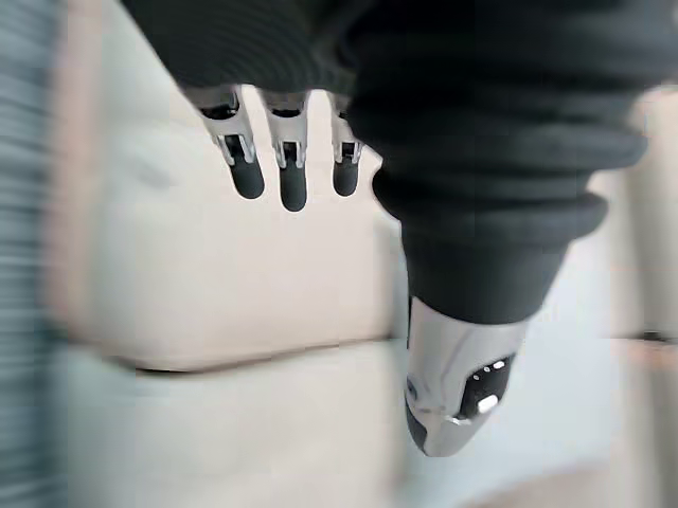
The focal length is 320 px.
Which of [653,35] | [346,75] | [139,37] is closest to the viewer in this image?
[653,35]

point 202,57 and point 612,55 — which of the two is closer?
point 612,55

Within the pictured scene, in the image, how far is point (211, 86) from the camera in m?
0.08

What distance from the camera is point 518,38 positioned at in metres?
0.04

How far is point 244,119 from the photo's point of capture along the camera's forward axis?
12.9 centimetres

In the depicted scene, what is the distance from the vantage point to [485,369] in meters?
0.08

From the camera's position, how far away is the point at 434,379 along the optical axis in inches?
3.41

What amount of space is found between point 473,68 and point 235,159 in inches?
4.74

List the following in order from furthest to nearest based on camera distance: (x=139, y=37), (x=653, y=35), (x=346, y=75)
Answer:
(x=139, y=37), (x=346, y=75), (x=653, y=35)

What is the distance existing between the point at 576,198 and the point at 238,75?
0.08 metres

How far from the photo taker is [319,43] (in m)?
0.06

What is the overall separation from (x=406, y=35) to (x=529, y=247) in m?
0.04

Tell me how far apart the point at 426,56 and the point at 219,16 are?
4.1 cm

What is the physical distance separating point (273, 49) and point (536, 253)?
6.8 cm

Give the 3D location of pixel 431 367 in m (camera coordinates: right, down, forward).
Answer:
(0.022, 0.028, 0.084)

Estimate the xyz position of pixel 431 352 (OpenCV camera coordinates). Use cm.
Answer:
(2.1, 2.3, 8.1)

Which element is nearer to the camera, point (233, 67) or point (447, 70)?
point (447, 70)

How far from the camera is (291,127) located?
0.13m

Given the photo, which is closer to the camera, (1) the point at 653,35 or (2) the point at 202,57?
(1) the point at 653,35

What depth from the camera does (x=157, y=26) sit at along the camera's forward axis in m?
0.07

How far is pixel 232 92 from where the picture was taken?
104mm

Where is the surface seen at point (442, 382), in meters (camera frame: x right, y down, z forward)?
(0.026, 0.032, 0.086)
